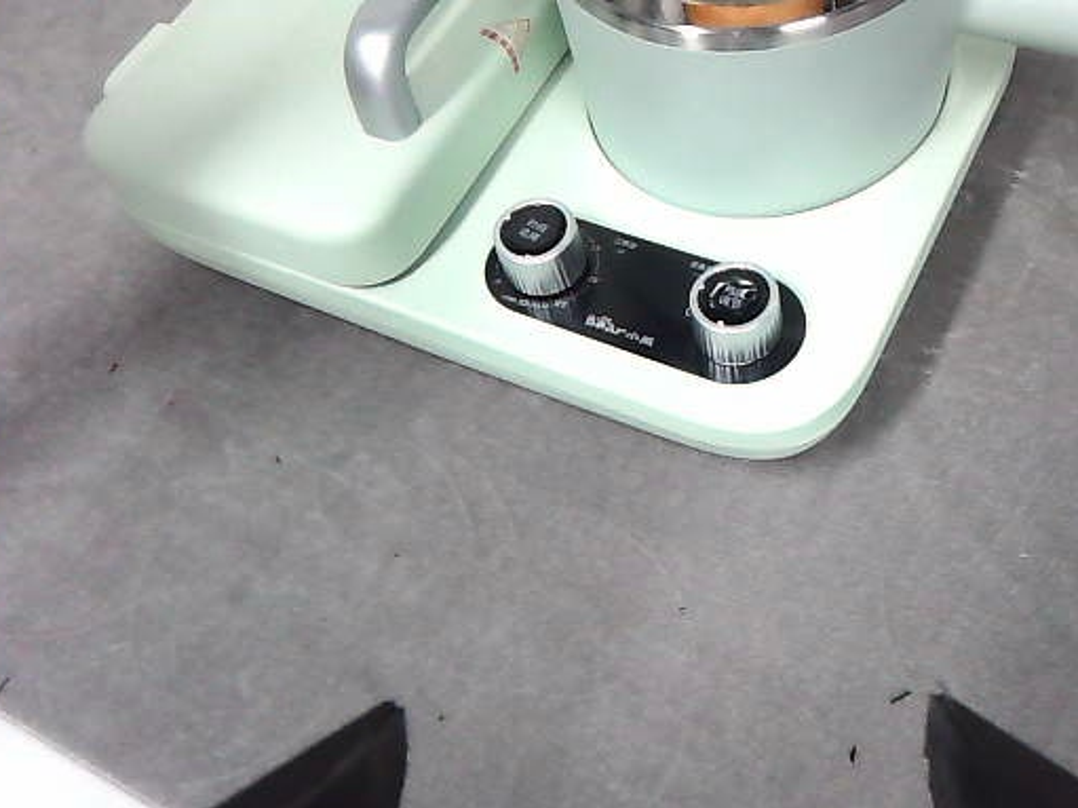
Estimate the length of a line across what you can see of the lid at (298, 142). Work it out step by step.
Real size ≈ 17.5 cm
Edges: (87, 142), (501, 142)
Apparent size = 501 − 87 = 414 px
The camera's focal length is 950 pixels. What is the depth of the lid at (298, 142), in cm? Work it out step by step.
Distance from the camera = focal length × real size ÷ apparent size = 950 × 17.5 ÷ 414 = 40.2 cm
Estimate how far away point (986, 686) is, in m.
0.34
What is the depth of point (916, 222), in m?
0.37
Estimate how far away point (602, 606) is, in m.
0.38
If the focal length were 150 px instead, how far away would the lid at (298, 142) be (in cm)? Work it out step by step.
Distance from the camera = focal length × real size ÷ apparent size = 150 × 17.5 ÷ 414 = 6.3 cm
